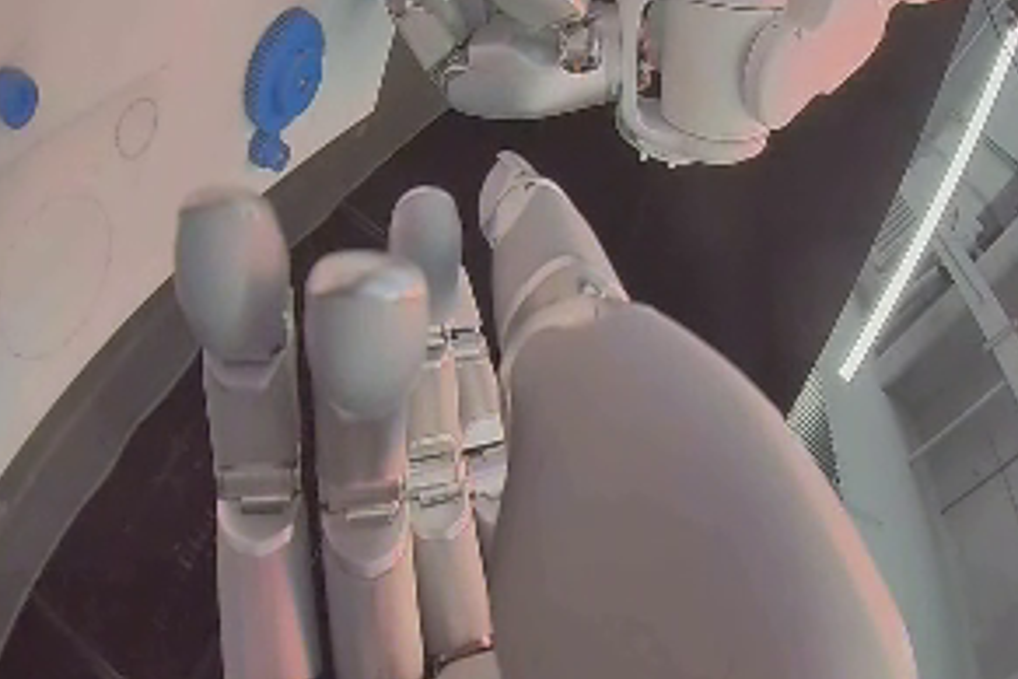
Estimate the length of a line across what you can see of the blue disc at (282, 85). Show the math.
Real size ≈ 5.7 cm
Edge pixels: (278, 132), (291, 10)
Size in pixels = √((291 − 278)² + (132 − 10)²) = 123 px
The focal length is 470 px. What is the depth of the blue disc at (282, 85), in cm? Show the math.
Distance = focal length × real size / size in pixels = 470 × 5.7 / 123 = 21.8 cm
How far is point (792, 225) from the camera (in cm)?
118.7
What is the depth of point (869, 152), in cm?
111.5
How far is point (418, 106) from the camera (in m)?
0.511
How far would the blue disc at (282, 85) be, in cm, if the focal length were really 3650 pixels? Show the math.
Distance = focal length × real size / size in pixels = 3650 × 5.7 / 123 = 169.1 cm
